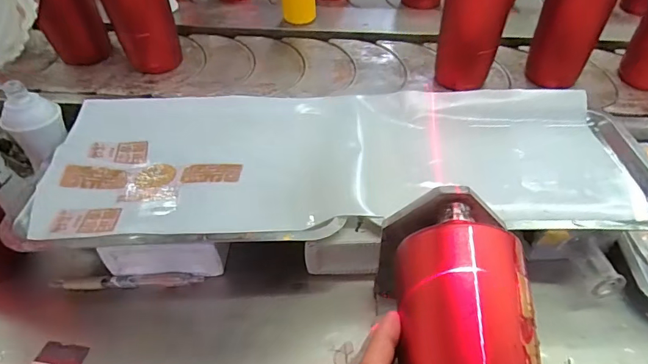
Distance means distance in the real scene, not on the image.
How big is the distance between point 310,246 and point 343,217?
1.61 inches

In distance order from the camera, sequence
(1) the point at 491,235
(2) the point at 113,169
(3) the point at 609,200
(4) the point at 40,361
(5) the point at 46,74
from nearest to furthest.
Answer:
(1) the point at 491,235 → (4) the point at 40,361 → (3) the point at 609,200 → (2) the point at 113,169 → (5) the point at 46,74

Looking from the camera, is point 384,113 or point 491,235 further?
point 384,113

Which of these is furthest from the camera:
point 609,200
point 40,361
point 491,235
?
point 609,200

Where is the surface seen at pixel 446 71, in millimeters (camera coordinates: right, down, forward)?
(173, -154, 591)

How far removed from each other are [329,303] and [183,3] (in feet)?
2.20

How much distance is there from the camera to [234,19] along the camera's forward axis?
0.76 meters

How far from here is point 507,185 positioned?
17.05 inches

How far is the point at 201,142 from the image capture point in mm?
489

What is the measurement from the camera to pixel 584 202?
1.303ft

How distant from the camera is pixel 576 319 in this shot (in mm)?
370

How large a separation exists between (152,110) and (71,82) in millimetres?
210

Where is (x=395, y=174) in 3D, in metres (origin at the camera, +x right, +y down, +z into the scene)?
(0.076, -0.007, 0.443)

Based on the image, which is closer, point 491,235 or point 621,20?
point 491,235

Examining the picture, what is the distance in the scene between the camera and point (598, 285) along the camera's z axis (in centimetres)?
35.6

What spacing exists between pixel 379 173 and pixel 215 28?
45.0 cm

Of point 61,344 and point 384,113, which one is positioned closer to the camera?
point 61,344

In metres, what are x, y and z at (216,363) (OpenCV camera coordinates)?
(-0.090, 0.153, 0.357)

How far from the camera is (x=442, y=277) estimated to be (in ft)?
0.83

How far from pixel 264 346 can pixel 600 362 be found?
11.27 inches

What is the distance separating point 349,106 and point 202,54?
293mm

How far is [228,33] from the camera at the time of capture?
722 millimetres

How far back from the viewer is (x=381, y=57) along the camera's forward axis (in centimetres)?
66.2
